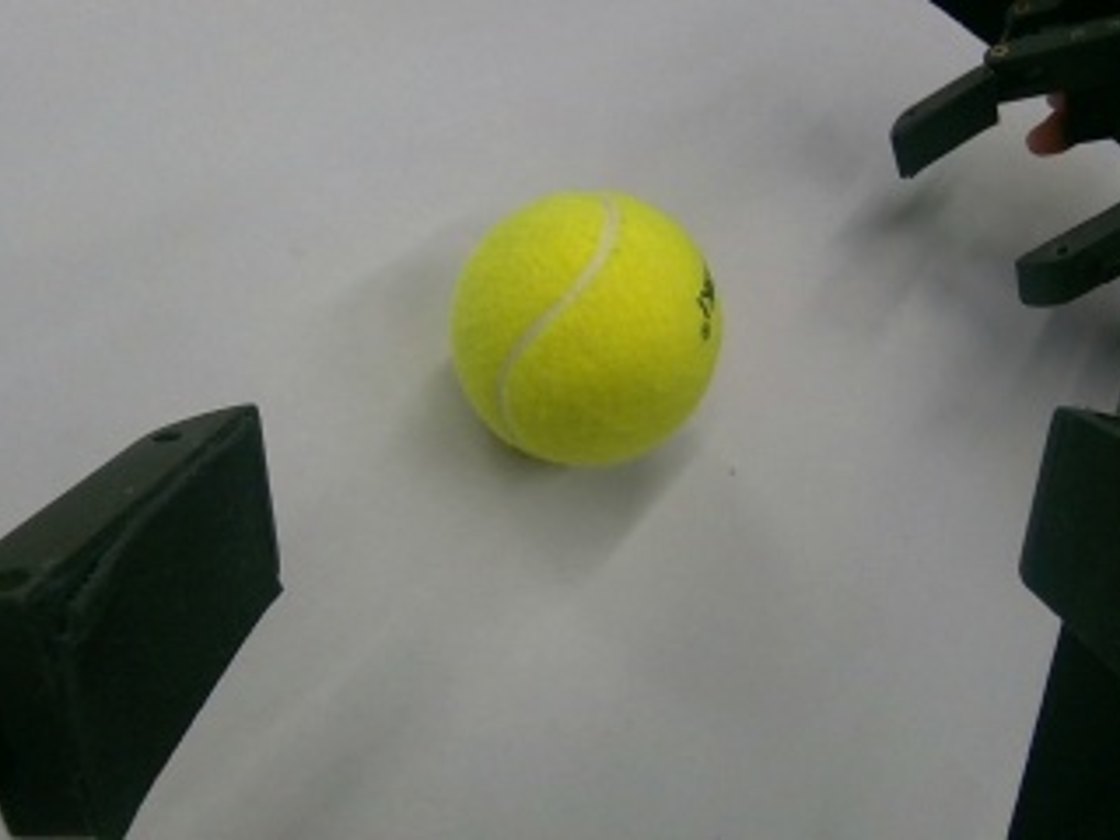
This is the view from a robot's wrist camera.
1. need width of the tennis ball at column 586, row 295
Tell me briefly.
2.4 inches, roughly.
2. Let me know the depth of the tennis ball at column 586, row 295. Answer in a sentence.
The depth is 6.2 inches.
